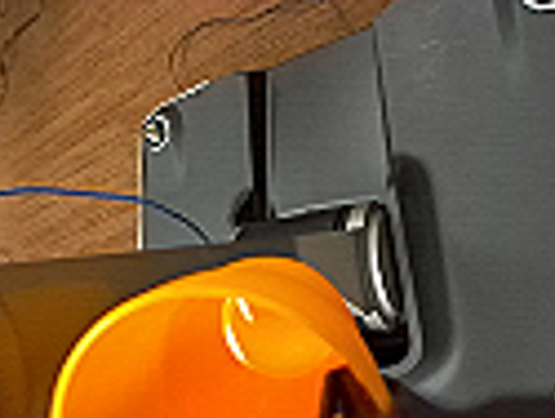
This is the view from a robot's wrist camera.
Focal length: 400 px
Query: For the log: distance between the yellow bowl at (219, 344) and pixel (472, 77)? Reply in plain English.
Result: Just about 37.8 cm.
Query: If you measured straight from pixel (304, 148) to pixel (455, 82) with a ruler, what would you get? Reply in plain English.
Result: Roughly 21.0 cm in a straight line.
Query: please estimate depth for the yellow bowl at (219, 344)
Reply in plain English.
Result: Around 16.1 cm.
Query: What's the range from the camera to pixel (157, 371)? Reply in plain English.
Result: Estimated at 14.2 cm.
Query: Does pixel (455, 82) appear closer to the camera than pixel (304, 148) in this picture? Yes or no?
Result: yes
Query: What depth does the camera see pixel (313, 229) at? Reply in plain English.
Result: 38.8 cm, roughly.
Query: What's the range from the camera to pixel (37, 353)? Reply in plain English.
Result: Close to 14.8 cm.
